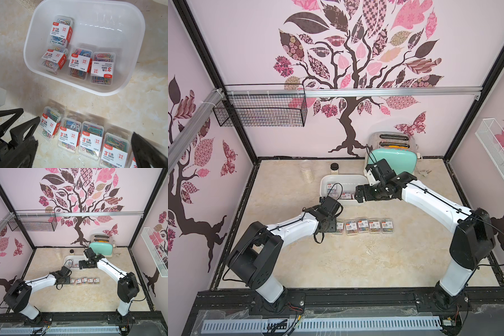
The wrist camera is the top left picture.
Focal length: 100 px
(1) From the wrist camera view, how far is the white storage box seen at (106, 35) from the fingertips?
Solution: 24 centimetres
